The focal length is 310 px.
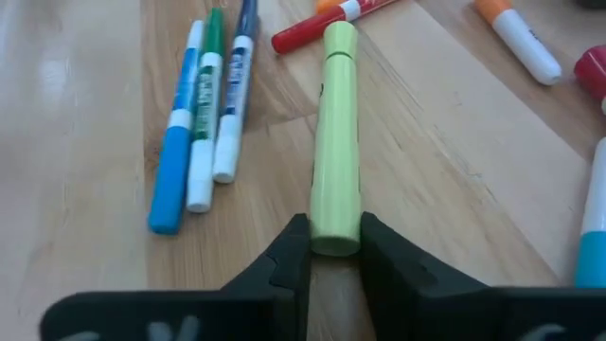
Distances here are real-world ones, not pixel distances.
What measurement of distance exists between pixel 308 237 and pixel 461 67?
0.419ft

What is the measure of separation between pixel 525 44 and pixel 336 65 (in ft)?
0.314

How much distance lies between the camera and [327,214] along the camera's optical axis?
0.097 metres

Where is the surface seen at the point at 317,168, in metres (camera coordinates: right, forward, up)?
(0.005, 0.111, 0.001)

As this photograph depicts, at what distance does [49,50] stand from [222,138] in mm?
151

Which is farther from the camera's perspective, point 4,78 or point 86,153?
point 4,78

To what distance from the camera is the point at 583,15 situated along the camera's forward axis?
174 millimetres

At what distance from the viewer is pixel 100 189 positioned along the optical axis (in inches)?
5.08

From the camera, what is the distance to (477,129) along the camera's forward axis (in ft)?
0.438

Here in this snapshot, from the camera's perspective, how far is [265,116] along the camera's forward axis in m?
0.146

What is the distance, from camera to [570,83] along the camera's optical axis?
0.145 m

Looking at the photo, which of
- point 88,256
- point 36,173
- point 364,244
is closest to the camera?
point 364,244

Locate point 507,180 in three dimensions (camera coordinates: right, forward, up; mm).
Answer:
(79, 119, -3)

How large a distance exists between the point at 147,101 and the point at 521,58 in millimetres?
192

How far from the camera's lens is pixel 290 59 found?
0.169m

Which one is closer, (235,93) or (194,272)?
(194,272)

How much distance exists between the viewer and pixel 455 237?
108mm

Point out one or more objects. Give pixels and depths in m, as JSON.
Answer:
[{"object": "table", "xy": [427, 142], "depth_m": 0.131}]
